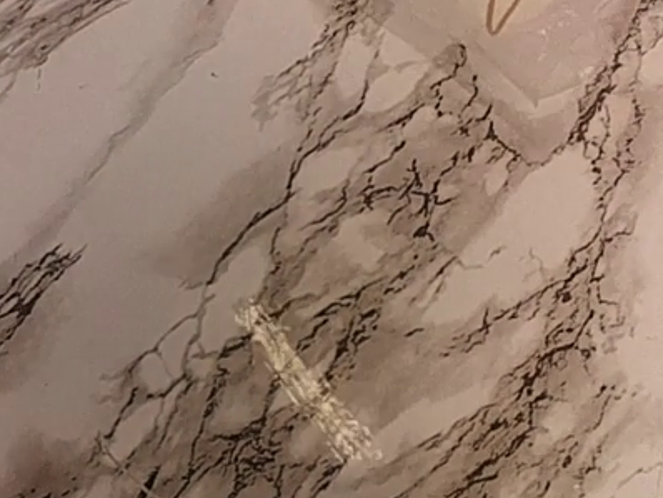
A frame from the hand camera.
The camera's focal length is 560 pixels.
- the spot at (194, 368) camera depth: 0.148 m
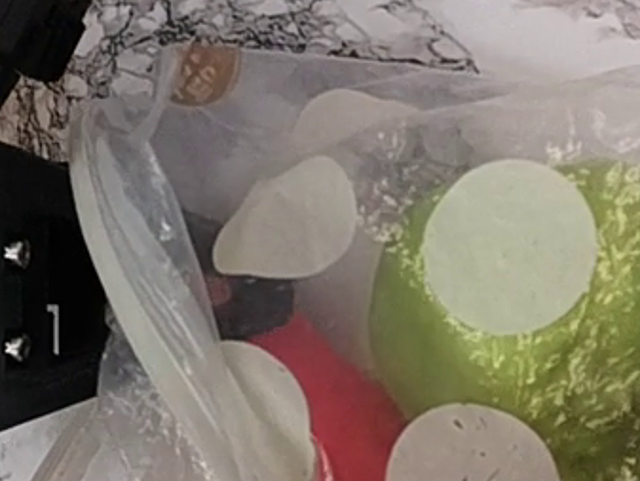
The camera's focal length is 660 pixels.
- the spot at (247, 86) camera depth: 0.241 m
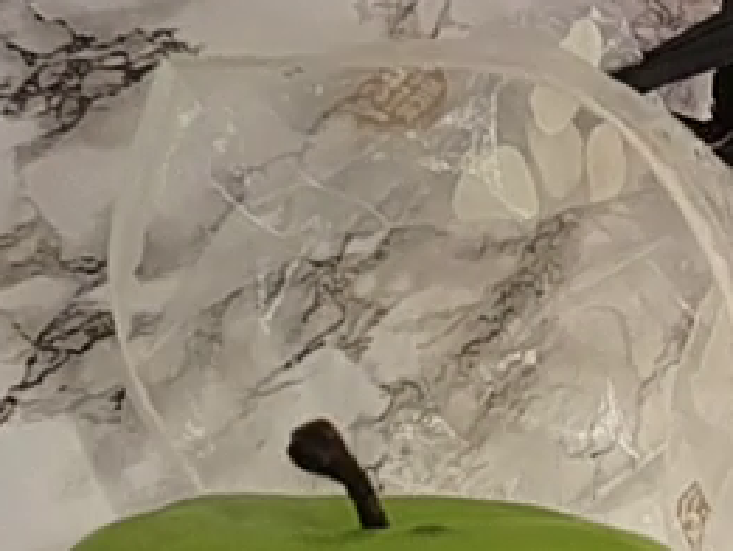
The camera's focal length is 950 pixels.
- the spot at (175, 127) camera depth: 0.279 m
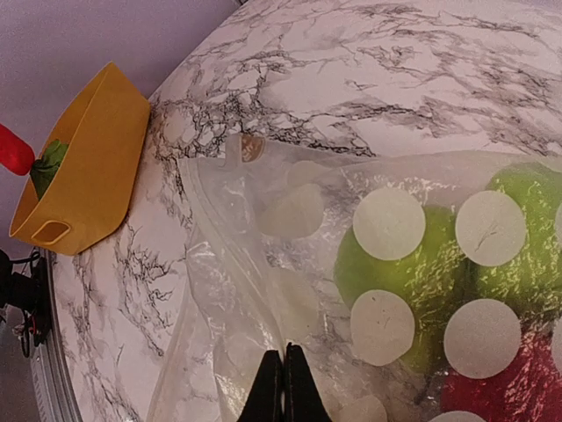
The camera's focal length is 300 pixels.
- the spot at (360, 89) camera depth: 0.266 m
